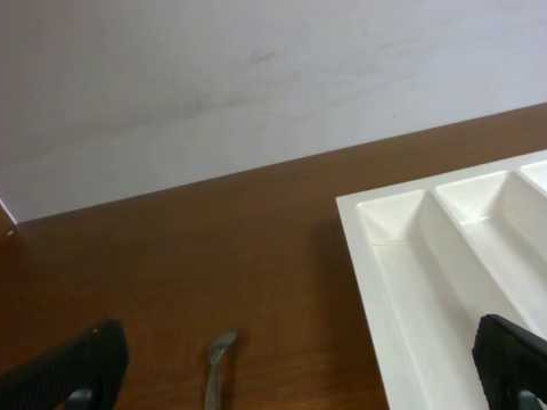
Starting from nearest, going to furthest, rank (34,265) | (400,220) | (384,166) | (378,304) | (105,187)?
(378,304) → (400,220) → (384,166) → (34,265) → (105,187)

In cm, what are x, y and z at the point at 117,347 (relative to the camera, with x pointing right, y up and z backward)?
(-3.9, -3.6, -9.6)

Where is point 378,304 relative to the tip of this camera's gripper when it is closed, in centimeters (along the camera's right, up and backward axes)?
(6.6, -3.5, -15.6)

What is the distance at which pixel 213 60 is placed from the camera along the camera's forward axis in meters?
0.55

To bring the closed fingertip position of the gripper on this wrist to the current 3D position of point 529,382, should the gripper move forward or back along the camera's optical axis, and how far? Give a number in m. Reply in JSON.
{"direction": "back", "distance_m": 0.025}

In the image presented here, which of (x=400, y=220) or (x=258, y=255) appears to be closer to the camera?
(x=400, y=220)

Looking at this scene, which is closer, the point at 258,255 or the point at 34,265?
the point at 258,255

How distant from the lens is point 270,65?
55.3 centimetres

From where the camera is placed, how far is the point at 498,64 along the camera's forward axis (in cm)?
53.2

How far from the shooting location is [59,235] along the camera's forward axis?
0.61 metres

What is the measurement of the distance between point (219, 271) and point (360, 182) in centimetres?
22.0

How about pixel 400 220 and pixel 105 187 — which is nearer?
pixel 400 220

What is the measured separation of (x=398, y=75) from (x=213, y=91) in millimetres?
283

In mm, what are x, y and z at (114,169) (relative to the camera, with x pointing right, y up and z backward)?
(-261, 60, -634)

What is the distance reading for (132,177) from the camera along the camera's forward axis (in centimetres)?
63.9

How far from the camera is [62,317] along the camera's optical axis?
0.42m

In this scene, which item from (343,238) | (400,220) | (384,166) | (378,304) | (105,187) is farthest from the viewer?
(105,187)

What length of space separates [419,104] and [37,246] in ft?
2.09

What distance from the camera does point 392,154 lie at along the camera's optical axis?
21.29 inches

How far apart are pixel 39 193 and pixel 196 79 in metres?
0.34

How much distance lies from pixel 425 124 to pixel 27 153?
2.122 feet

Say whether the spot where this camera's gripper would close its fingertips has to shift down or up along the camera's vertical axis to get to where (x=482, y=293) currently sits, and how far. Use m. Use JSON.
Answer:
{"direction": "down", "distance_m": 0.031}

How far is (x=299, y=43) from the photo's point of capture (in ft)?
1.76

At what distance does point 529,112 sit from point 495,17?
15.1cm

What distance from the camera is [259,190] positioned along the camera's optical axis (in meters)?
0.56

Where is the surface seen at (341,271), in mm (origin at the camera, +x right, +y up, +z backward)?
(67, -65, -358)

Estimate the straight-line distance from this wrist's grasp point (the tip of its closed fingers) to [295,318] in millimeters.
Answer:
239
